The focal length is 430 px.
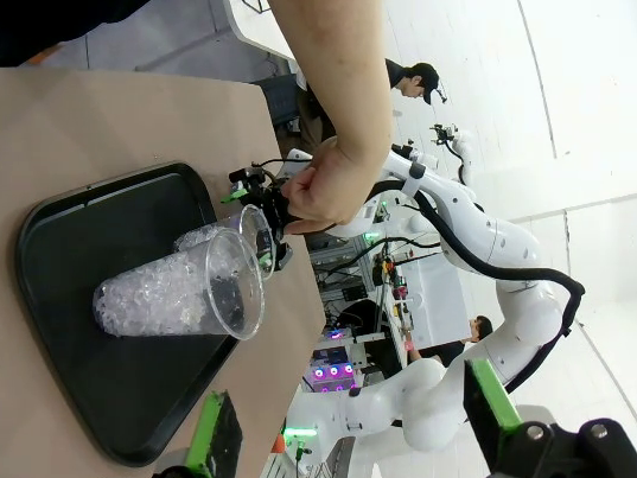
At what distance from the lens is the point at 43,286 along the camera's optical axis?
314 mm

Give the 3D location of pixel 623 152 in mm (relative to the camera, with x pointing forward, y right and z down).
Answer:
(3503, 3053, -942)

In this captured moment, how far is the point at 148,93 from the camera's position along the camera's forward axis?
51.0 centimetres

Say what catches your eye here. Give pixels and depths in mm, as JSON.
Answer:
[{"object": "tray", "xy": [75, 272], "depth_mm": 355}]

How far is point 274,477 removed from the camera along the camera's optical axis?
84.8 cm

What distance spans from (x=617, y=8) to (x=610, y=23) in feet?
0.634

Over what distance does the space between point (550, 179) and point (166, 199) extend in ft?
13.643

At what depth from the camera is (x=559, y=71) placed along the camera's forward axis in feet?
11.187

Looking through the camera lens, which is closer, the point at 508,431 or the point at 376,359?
the point at 508,431

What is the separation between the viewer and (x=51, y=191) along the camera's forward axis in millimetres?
341

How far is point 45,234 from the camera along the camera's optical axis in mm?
327

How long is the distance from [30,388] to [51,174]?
0.190 meters

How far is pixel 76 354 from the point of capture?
1.095 feet

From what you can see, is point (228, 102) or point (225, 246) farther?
point (228, 102)

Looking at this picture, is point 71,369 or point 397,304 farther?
point 397,304

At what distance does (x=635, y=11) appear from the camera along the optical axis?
2953 millimetres

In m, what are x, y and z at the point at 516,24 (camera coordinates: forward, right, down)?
(3.356, 1.799, -2.043)

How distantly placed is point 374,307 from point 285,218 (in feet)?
8.444
